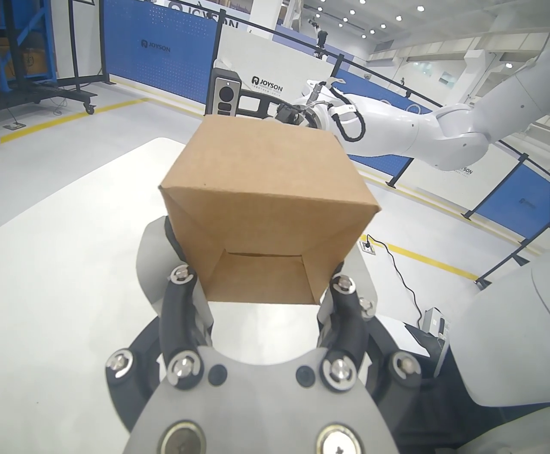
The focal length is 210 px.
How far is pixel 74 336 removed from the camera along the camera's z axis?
8.20 inches

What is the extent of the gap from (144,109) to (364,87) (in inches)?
103.19

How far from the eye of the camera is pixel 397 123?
31.4 cm

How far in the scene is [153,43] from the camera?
7.780 ft

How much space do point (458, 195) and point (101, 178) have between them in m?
4.380

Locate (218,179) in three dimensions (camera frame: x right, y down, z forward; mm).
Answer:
(-16, -18, 73)

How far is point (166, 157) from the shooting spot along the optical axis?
1.780 feet

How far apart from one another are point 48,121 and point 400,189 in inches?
164.95

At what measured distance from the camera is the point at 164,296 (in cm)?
8.0

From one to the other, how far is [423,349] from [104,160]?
205.9 cm

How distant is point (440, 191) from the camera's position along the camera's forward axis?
312.5 cm

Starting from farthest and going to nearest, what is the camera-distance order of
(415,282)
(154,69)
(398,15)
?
(398,15) → (154,69) → (415,282)

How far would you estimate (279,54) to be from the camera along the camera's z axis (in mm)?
2256

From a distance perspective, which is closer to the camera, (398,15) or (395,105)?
(395,105)

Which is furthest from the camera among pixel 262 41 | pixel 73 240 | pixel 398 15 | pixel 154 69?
pixel 398 15

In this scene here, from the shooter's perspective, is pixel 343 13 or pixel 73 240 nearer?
pixel 73 240

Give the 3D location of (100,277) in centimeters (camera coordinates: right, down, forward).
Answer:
(-21.8, 6.2, 26.7)

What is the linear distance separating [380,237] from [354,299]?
2.094m

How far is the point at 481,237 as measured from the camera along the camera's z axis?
2.620 m

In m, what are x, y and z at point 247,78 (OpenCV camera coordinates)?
(-0.191, -1.873, 2.468)

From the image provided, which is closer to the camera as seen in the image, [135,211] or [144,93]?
[135,211]

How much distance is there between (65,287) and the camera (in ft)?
0.791

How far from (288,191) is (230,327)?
25.5cm
